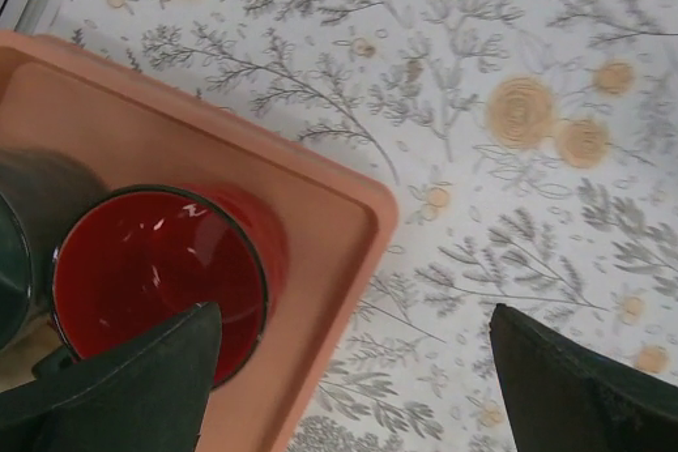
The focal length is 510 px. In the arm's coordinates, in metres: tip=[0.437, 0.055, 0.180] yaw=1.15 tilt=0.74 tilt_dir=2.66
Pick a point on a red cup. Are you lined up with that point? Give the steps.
Red cup: at (152, 252)
Going straight down, the gripper lands at: (344, 252)
Error right in the picture ≈ -0.103 m
Error up in the picture ≈ 0.001 m
Picture right, in the arm's axes = (cos(yaw), sin(yaw)) = (cos(1.15), sin(1.15)) = (0.408, 0.913)
Picture up, in the arm's axes = (-sin(yaw), cos(yaw)) = (-0.913, 0.408)
Move = error right × picture right + error up × picture up = -0.103 × (0.408, 0.913) + 0.001 × (-0.913, 0.408) = (-0.043, -0.094) m
Goal = tip + move = (0.437, 0.055) + (-0.043, -0.094) = (0.394, -0.039) m
Length of the move = √((-0.043)² + (-0.094)²) = 0.103 m
Lined up (within 0.02 m)? 0.103 ≥ 0.02, so no
